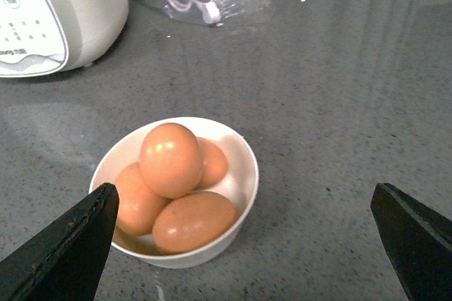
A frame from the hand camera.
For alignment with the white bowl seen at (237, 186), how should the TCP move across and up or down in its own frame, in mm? 11 mm right / 94 mm down
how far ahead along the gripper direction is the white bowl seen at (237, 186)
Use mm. 108 mm
